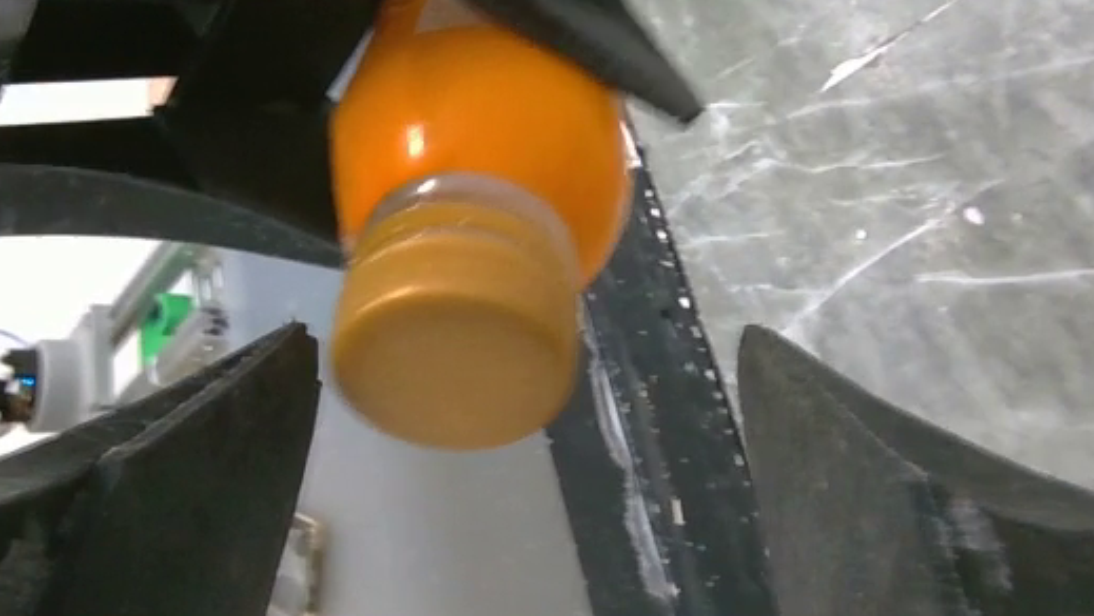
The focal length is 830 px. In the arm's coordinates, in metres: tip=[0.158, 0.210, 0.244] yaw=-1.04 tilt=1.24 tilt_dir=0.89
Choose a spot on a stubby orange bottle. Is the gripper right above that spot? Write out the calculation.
Stubby orange bottle: pixel (479, 148)
Spot straight below the gripper: (527, 341)
Gap right in the picture ≈ 0.005 m, after correcting for the viewing angle (in raw pixels, the point is left of the landing spot)
Gap up in the picture ≈ 0.032 m
Picture right, in the arm's axes = (cos(yaw), sin(yaw)) = (cos(-1.04), sin(-1.04)) = (0.506, -0.862)
Picture up, in the arm's axes = (-sin(yaw), cos(yaw)) = (0.862, 0.506)
Move = gap right · picture right + gap up · picture up = 0.005 · (0.506, -0.862) + 0.032 · (0.862, 0.506) = (0.030, 0.012) m
Goal = tip + move = (0.158, 0.210) + (0.030, 0.012) = (0.188, 0.222) m
Distance to move = √(0.030² + 0.012²) = 0.032 m
Lined up (within 0.02 m)? 0.032 ≥ 0.02, so no
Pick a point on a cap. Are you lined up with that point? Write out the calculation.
Cap: pixel (454, 336)
Spot straight below the gripper: (527, 341)
Gap right in the picture ≈ 0.012 m, after correcting for the viewing angle (in raw pixels, the point is left of the landing spot)
Gap up in the picture ≈ -0.001 m
Picture right, in the arm's axes = (cos(yaw), sin(yaw)) = (cos(-1.04), sin(-1.04)) = (0.506, -0.862)
Picture up, in the arm's axes = (-sin(yaw), cos(yaw)) = (0.862, 0.506)
Move = gap right · picture right + gap up · picture up = 0.012 · (0.506, -0.862) + (-0.001) · (0.862, 0.506) = (0.005, -0.011) m
Goal = tip + move = (0.158, 0.210) + (0.005, -0.011) = (0.163, 0.199) m
Distance to move = √(0.005² + (-0.011)²) = 0.012 m
Lined up (within 0.02 m)? 0.012 < 0.02, so yes
